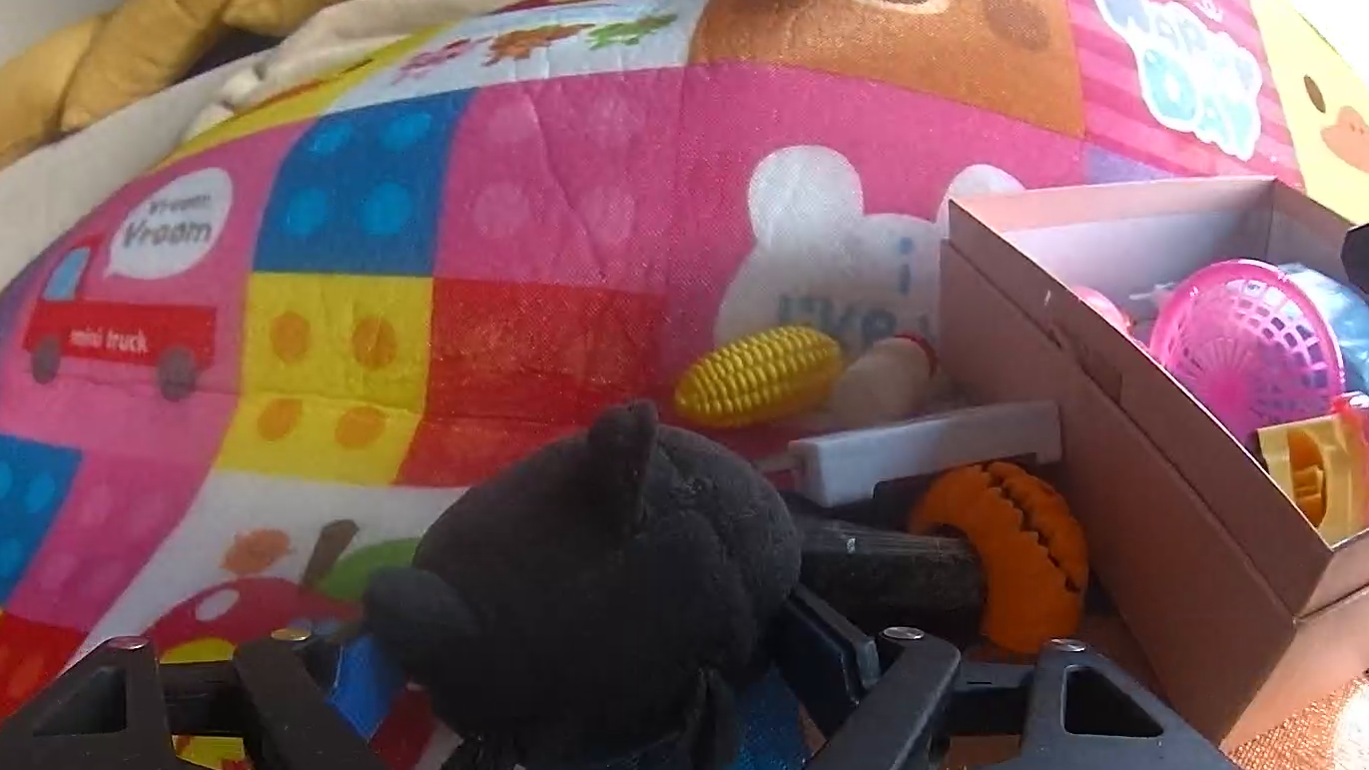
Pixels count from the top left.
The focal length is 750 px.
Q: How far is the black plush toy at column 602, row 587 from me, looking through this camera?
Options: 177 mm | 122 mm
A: 122 mm
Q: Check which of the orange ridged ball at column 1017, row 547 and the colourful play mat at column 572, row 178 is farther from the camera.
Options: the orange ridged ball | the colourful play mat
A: the colourful play mat
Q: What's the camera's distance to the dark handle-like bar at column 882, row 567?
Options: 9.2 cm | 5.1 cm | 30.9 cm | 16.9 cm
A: 16.9 cm
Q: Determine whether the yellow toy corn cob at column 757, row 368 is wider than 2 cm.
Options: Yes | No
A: Yes
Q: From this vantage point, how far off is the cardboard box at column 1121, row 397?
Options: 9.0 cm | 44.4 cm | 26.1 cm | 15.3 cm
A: 15.3 cm
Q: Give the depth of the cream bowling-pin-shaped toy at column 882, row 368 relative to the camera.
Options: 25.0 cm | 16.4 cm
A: 25.0 cm
